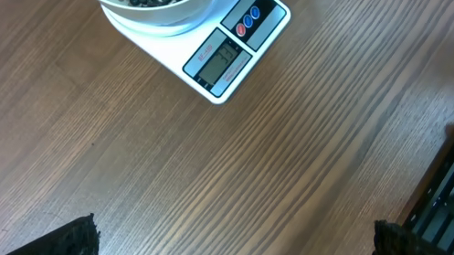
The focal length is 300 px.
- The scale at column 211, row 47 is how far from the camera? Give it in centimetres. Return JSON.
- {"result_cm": 34.6}
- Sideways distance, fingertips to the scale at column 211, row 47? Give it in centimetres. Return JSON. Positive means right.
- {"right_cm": -3.6}
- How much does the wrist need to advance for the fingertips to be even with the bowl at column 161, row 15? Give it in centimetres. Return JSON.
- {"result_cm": 22.0}
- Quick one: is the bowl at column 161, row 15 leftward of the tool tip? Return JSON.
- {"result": true}
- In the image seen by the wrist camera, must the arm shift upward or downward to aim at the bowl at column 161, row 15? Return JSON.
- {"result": "up"}
